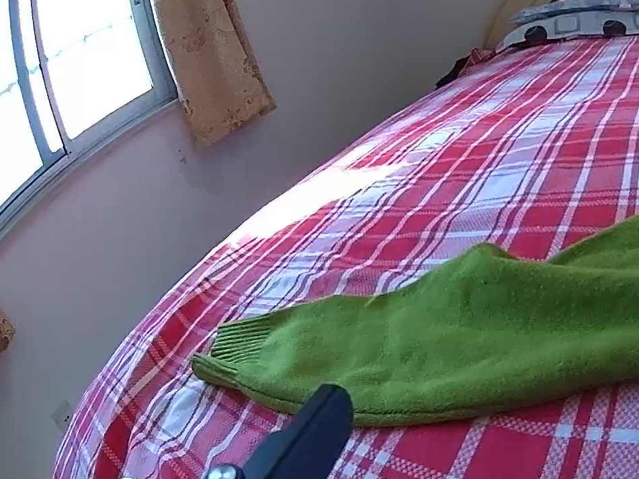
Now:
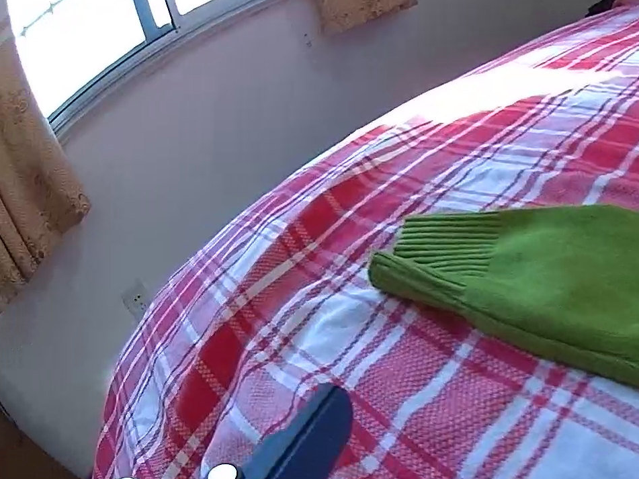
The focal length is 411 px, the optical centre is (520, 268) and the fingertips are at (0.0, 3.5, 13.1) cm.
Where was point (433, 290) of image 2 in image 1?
[224, 376]
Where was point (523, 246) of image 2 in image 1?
[279, 337]
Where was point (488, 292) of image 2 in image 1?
[249, 373]
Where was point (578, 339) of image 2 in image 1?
[294, 397]
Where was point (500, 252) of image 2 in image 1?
[268, 343]
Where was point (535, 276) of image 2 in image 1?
[279, 358]
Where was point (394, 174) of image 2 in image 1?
[223, 290]
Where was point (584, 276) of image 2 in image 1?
[309, 352]
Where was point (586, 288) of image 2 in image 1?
[306, 361]
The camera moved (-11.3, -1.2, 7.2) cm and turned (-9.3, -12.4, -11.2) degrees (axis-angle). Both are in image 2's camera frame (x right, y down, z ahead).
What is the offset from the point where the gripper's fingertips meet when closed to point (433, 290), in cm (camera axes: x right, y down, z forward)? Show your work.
Match in image 1: (224, 376)
Lens distortion: too large to triangulate
Depth ~ 19.3 cm
Right of the camera = (x - centre x) * depth / focal length = (433 - 520) * 19.3 / 411 = -4.1 cm
Down from the camera = (y - centre y) * depth / focal length = (290 - 268) * 19.3 / 411 = 1.0 cm
Offset = (right, down, depth) - fingertips = (-4.1, 1.0, 19.3) - (0.0, 3.5, 13.1) = (-4.1, -2.5, 6.2) cm
Would closing now pinch that exact spot? no
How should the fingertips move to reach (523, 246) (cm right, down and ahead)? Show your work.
Match in image 1: (279, 337)
Lens distortion: too large to triangulate
Depth ~ 21.0 cm
Right of the camera = (x - centre x) * depth / focal length = (523 - 520) * 21.0 / 411 = 0.2 cm
Down from the camera = (y - centre y) * depth / focal length = (246 - 268) * 21.0 / 411 = -1.1 cm
Offset = (right, down, depth) - fingertips = (0.2, -1.1, 21.0) - (0.0, 3.5, 13.1) = (0.2, -4.6, 7.9) cm
Would closing now pinch that exact spot? no
